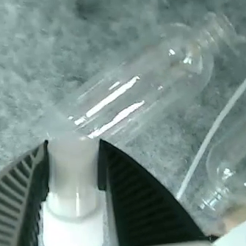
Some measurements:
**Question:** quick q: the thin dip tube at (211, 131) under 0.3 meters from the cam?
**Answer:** Yes

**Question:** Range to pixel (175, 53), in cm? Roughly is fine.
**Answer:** About 20 centimeters from the camera.

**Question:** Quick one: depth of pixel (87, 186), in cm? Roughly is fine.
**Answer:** About 13 centimeters.

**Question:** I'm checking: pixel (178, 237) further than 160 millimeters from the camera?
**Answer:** No

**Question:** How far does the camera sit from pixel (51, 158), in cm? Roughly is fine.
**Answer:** I'd estimate 13 centimeters.

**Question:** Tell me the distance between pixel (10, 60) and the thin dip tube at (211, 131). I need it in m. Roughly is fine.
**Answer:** About 0.14 meters apart.

